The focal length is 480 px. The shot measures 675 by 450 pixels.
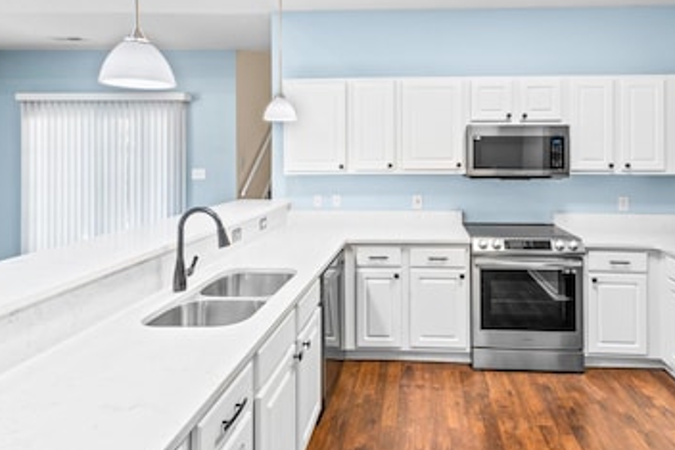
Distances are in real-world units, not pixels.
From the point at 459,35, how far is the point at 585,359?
261 cm

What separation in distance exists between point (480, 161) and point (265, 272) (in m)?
1.79

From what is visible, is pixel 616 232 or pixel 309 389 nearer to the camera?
pixel 309 389

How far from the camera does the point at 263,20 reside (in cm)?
412

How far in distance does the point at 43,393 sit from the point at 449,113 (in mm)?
2947

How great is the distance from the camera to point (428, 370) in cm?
335

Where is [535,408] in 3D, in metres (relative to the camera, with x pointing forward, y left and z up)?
(2.78, -1.16, -1.04)

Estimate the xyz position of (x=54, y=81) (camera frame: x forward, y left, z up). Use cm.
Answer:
(572, 307, 165)

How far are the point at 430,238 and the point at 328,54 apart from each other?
69.4 inches

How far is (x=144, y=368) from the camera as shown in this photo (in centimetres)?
139

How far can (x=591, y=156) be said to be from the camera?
3319 mm

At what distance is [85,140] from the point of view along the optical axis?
5.66 m

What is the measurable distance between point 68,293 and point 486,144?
2.67 metres

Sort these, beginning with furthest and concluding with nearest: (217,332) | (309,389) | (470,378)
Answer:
(470,378) > (309,389) > (217,332)

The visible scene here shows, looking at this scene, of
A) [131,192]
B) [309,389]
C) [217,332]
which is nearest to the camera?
[217,332]

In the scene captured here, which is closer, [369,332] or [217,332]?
[217,332]

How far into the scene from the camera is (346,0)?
3.57 m

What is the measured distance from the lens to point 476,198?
12.5 feet

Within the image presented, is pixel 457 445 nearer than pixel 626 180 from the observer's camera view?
Yes

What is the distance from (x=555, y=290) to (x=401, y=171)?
1.37 metres

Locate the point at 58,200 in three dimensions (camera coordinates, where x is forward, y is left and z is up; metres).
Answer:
(5.79, 2.97, 0.33)

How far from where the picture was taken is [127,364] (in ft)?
4.65

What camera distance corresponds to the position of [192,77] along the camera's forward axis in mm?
5476
